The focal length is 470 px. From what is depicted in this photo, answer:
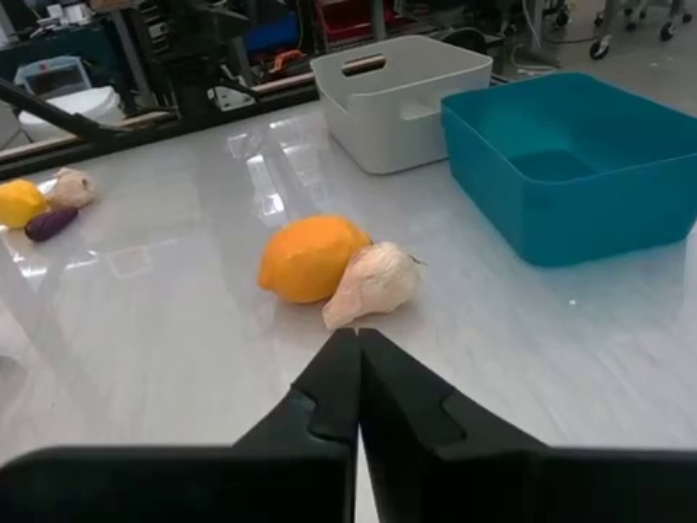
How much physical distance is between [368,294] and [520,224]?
0.349 ft

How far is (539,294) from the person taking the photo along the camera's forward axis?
300 mm

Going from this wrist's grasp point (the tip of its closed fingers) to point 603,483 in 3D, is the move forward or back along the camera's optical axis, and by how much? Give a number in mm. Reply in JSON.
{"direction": "back", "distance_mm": 73}

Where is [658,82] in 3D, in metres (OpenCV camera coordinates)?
(1.603, -0.931, 2.557)

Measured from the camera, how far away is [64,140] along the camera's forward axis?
26.52 inches

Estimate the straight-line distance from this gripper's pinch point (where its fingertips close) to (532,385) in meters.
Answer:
0.17

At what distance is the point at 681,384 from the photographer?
0.24 meters

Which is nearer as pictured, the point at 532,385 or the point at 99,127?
the point at 532,385

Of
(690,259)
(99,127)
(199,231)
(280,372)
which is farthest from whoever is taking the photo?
(99,127)

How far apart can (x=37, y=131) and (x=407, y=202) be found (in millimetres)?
2084

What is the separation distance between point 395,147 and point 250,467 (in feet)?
1.39

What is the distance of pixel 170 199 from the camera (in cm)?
48.6

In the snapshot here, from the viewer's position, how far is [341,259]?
30.0 centimetres

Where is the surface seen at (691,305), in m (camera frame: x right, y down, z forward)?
(0.192, 0.025, 0.277)

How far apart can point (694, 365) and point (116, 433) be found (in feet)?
0.99

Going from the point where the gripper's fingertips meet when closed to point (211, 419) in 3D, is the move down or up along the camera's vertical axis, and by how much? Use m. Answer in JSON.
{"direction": "down", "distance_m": 0.066}

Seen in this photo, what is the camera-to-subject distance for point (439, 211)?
39.2 centimetres

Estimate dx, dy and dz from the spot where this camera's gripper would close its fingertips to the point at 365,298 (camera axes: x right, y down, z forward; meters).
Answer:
(0.007, 0.003, 0.171)

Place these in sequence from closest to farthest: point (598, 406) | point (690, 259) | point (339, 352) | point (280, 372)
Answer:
point (339, 352)
point (598, 406)
point (280, 372)
point (690, 259)

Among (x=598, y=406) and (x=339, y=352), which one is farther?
(x=598, y=406)

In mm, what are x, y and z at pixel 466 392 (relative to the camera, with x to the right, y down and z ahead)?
(61, 68, 248)

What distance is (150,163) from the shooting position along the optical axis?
0.59 meters

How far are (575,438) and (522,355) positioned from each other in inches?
2.06

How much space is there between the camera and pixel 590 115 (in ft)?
1.34

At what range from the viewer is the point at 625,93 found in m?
0.36

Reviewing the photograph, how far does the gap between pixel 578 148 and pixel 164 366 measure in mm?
386
